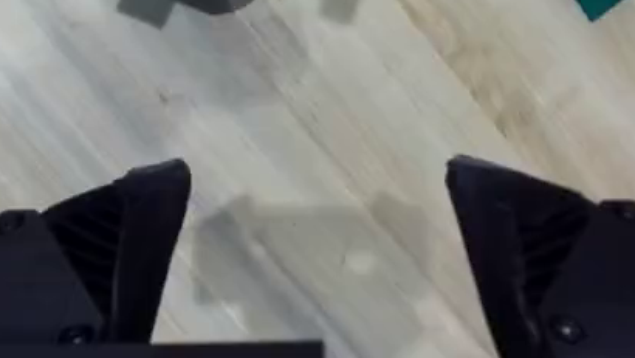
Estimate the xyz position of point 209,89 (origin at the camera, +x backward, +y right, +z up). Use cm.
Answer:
(-47.0, -9.0, 7.6)

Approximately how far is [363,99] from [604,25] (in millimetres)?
241

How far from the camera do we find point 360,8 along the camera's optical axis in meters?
0.486

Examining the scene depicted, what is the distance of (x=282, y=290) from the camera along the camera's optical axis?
0.483 m

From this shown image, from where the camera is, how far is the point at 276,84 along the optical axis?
47.8 centimetres

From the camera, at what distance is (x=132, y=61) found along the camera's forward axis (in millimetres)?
461

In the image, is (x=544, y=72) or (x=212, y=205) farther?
(x=544, y=72)

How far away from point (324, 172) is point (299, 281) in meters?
0.093

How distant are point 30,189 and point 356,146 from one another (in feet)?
0.879

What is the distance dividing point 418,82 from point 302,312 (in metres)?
0.221

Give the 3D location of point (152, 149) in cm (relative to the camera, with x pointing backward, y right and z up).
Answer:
(-46.5, -13.6, 2.5)

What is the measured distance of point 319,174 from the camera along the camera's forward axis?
0.485 m

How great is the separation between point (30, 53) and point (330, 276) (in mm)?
307

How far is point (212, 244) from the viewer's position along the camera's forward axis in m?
0.474

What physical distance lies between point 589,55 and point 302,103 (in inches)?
10.64

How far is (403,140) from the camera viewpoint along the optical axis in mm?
494

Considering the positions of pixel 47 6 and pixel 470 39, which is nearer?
pixel 47 6

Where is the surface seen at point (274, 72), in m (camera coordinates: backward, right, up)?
(-0.477, -0.036, 0.091)

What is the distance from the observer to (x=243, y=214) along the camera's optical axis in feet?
1.565

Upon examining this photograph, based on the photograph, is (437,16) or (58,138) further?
(437,16)

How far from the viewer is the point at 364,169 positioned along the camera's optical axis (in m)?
0.490
